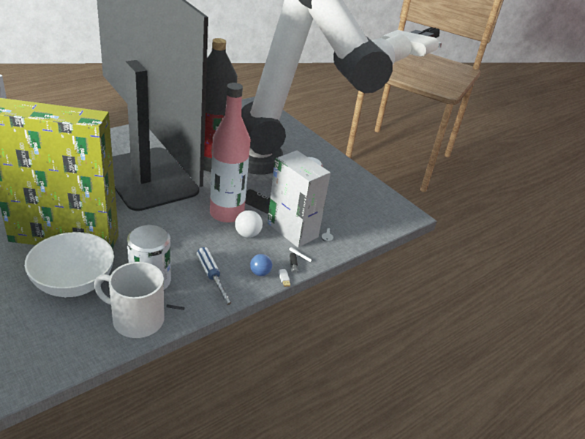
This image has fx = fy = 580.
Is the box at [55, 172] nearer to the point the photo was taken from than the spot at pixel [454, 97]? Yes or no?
Yes.
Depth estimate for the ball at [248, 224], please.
Approx. 119.3 cm.
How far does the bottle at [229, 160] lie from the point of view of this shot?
Approx. 116.7 cm.
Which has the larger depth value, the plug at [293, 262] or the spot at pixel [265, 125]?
The spot at pixel [265, 125].
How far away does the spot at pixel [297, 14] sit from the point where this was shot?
Approx. 123.1 cm.
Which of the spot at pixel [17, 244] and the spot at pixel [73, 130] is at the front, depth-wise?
The spot at pixel [73, 130].
